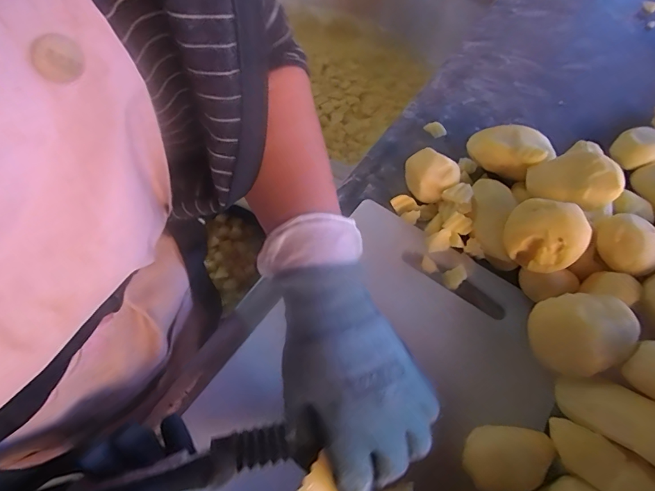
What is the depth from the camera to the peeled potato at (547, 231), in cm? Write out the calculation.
Opposite edges: (503, 235), (591, 235)
True size parallel to the image plane: about 8.5 cm
Apparent size = 591 - 503 = 88 px
Focal length: about 410 px
Distance = focal length * true size / apparent size = 410 * 8.5 / 88 = 39.6 cm
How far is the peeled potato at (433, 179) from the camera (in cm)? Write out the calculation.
Opposite edges: (415, 198), (456, 162)
True size parallel to the image plane: about 6.1 cm
Apparent size = sqrt((456 - 415)^2 + (198 - 162)^2) = 55 px
Distance = focal length * true size / apparent size = 410 * 6.1 / 55 = 45.5 cm
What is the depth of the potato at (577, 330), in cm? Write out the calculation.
Opposite edges: (527, 333), (640, 333)
True size parallel to the image plane: about 9.9 cm
Apparent size = 640 - 527 = 113 px
Distance = focal length * true size / apparent size = 410 * 9.9 / 113 = 35.9 cm
